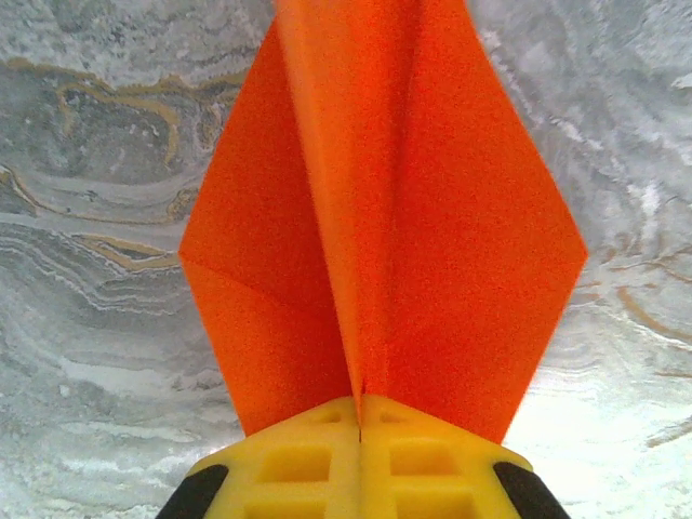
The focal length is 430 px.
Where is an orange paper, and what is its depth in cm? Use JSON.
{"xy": [383, 243], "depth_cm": 11.3}
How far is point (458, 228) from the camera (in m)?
0.115
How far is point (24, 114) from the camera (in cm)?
10.0
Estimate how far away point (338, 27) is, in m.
0.104
